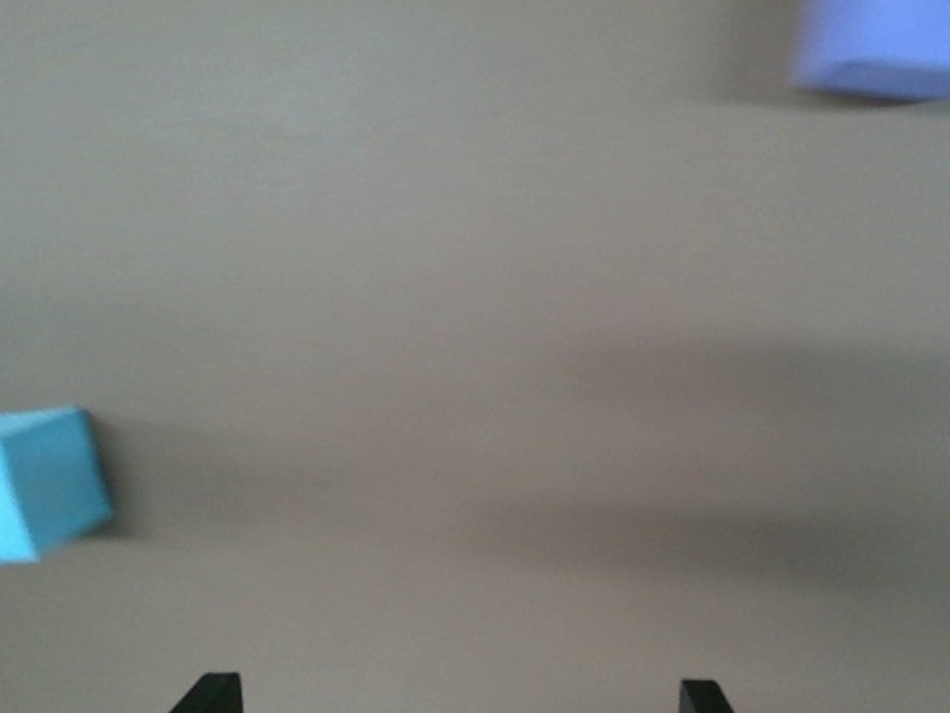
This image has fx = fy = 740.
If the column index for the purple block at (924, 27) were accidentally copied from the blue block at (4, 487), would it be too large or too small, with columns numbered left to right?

Too small

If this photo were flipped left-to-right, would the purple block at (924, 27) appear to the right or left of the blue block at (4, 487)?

Left

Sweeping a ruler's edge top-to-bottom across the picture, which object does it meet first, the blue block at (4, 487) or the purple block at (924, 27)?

The purple block

